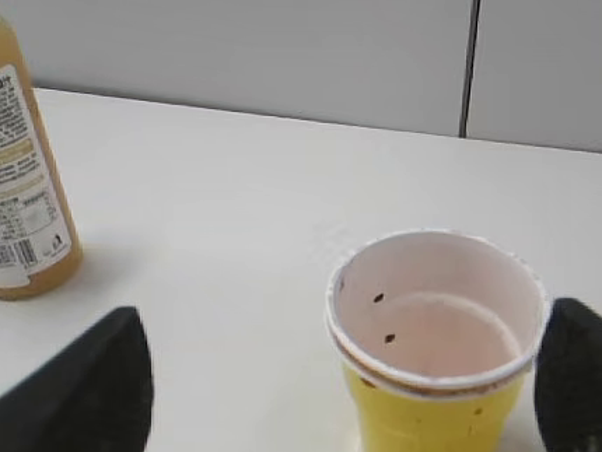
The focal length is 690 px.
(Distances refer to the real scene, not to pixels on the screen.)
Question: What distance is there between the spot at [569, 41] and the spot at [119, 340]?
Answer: About 14.6 inches apart.

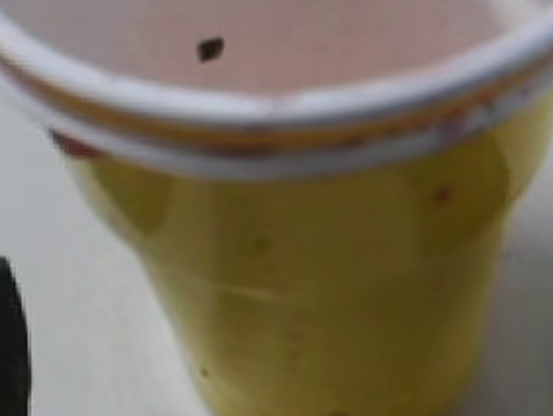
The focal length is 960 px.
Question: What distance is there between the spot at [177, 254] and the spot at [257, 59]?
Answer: About 2.1 inches apart.

